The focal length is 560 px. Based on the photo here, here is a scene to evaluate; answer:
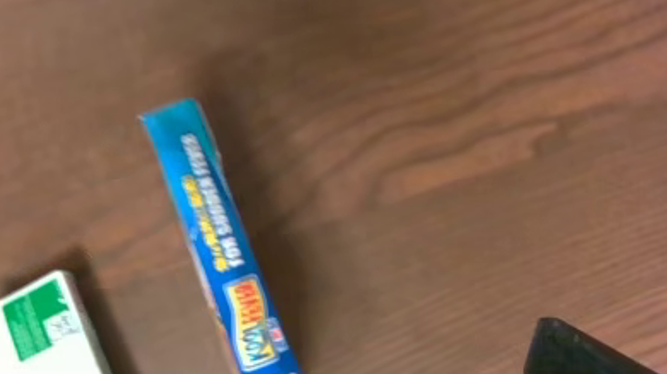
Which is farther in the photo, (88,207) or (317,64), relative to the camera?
(317,64)

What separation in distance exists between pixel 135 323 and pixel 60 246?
2.54 inches

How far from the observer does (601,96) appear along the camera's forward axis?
0.373 metres

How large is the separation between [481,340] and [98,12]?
31.1 cm

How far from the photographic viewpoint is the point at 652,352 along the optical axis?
0.345 m

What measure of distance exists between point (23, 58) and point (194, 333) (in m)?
0.206

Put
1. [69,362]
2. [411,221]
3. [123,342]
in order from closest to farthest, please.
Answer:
[69,362]
[123,342]
[411,221]

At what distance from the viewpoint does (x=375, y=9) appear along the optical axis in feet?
1.201

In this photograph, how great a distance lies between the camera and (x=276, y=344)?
219 millimetres

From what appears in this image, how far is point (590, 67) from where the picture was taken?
37.6 centimetres

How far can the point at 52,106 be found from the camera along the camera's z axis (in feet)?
1.072

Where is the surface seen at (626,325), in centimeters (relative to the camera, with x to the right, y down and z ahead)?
(16.4, 7.8, 34.6)

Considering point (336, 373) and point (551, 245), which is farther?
point (551, 245)

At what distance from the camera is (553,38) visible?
1.236ft

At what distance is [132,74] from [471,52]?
0.218m

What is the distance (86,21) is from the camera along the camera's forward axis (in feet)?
1.115

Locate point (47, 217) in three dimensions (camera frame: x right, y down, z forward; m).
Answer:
(-0.172, 0.019, 0.314)

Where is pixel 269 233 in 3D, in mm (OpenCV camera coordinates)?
(-39, 27, 330)

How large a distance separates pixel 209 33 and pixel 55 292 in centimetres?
18.4

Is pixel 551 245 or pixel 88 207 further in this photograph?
pixel 551 245

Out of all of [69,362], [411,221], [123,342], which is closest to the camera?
[69,362]

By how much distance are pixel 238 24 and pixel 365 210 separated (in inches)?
5.69

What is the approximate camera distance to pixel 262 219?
1.086 ft
